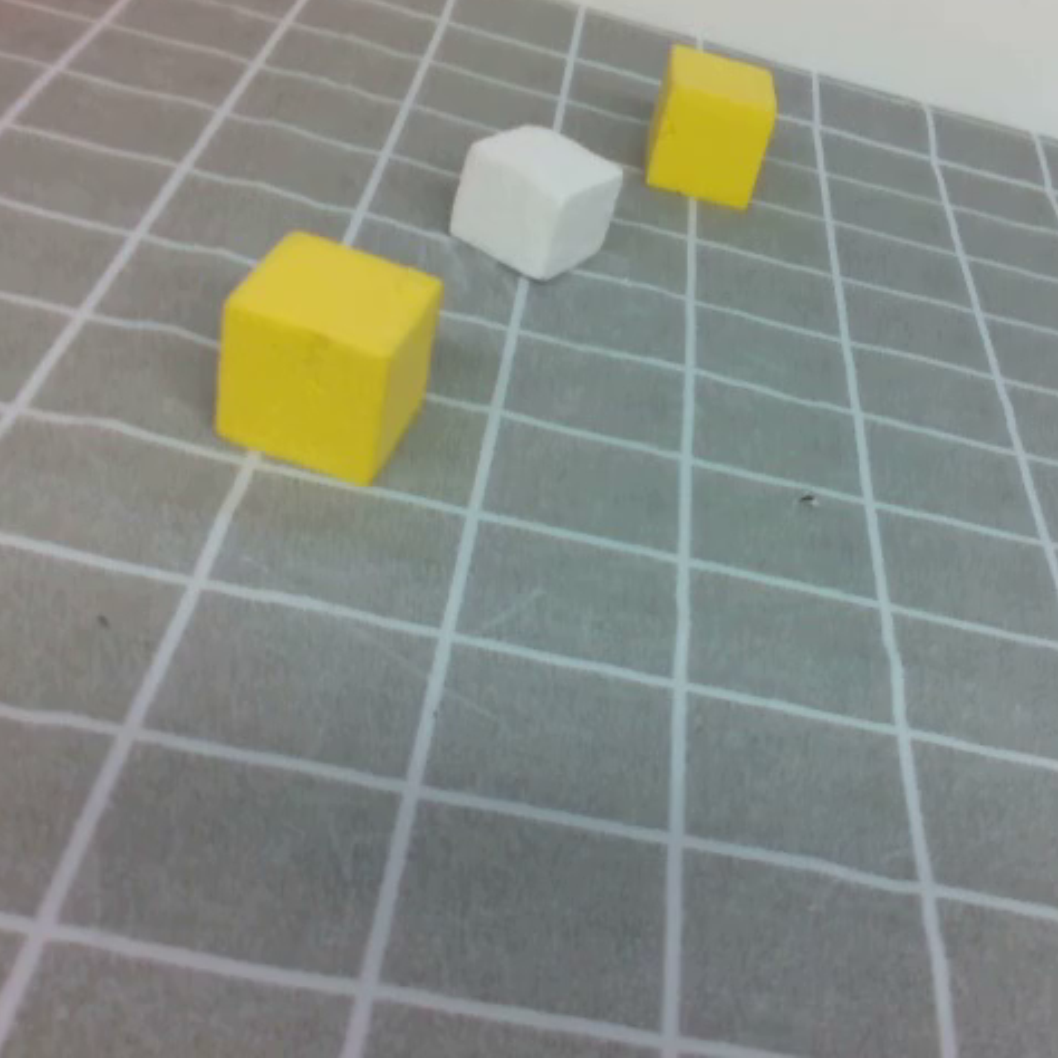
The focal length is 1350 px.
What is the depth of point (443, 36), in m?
0.489
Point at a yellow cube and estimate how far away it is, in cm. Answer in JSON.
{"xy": [329, 326], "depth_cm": 27.4}
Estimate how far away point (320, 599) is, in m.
0.266
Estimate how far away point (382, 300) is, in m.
0.287
